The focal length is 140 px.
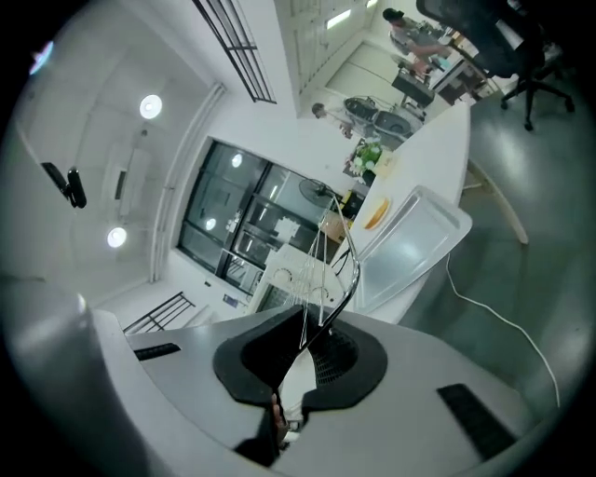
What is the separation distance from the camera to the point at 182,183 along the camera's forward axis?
2.981 m

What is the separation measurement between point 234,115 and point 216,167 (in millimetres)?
1433

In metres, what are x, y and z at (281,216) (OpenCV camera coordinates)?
(-0.563, -0.511, 3.278)

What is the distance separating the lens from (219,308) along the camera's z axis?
339.0 centimetres

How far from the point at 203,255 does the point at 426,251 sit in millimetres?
4713

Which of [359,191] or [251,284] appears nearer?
[359,191]

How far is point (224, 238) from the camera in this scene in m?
3.487

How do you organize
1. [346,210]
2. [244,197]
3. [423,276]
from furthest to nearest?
[244,197] → [346,210] → [423,276]

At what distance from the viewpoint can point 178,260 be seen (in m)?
3.271

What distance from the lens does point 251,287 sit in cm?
348.1

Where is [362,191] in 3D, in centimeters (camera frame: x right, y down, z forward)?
(120.2, -98.6, 277.1)

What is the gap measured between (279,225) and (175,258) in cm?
335.0

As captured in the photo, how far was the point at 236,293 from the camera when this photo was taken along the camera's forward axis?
3355 mm

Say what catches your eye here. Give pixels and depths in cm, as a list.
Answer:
- rack (346, 271): 54.1 cm
- tray (419, 242): 24.2 cm

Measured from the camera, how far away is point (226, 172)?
128.04 inches

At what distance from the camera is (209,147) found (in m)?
3.117

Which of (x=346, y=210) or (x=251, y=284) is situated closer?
(x=346, y=210)

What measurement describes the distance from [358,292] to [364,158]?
505 millimetres
